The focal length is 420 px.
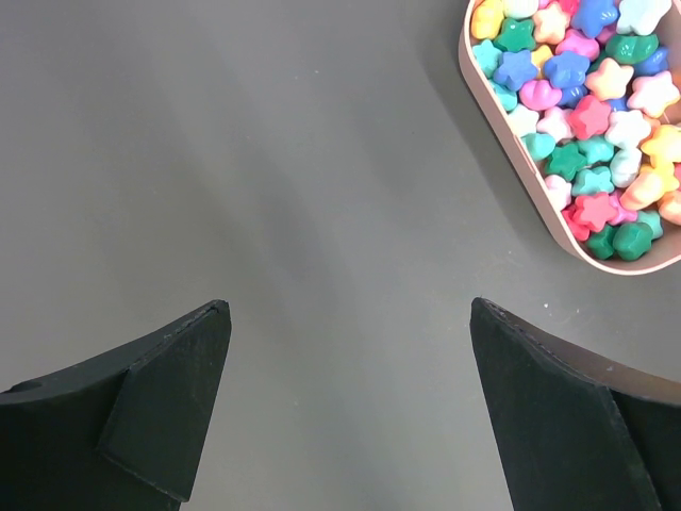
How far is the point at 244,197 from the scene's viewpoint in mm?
302

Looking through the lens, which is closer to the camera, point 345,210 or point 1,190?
point 345,210

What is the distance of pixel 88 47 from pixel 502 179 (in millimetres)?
310

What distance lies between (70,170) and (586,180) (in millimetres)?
366

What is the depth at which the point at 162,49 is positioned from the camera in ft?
0.960

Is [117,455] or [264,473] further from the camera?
[264,473]

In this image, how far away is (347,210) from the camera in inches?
11.55

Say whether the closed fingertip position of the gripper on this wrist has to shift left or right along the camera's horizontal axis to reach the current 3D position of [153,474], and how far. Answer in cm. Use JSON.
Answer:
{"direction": "left", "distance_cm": 4.5}

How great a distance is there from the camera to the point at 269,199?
300mm

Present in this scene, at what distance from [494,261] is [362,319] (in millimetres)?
102

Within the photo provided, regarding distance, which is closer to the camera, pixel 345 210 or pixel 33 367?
pixel 345 210

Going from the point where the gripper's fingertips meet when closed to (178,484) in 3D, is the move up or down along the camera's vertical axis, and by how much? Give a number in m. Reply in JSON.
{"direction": "down", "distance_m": 0.040}

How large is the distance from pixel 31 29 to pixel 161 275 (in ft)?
0.666

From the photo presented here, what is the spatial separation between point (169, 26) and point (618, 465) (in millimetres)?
341

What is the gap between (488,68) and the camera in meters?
0.249

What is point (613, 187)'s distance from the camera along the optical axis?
0.251 metres

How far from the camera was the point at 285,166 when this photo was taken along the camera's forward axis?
0.966 ft

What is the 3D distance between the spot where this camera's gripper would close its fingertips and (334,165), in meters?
0.163

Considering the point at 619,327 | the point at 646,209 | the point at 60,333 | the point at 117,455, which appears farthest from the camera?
the point at 60,333

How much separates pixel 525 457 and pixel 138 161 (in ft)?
1.022

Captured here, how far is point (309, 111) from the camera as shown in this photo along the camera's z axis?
11.25 inches

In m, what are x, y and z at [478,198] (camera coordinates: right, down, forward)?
(0.089, -0.039, 0.280)

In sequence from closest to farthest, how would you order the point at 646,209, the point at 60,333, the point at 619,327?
the point at 646,209 < the point at 619,327 < the point at 60,333

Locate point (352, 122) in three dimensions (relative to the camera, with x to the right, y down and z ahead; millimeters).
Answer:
(5, -91, 283)

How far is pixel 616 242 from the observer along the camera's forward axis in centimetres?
24.7

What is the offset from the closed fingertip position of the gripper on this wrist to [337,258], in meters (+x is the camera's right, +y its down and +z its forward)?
(-0.007, -0.018, 0.151)

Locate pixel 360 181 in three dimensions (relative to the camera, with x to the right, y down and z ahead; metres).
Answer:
(0.010, -0.052, 0.289)
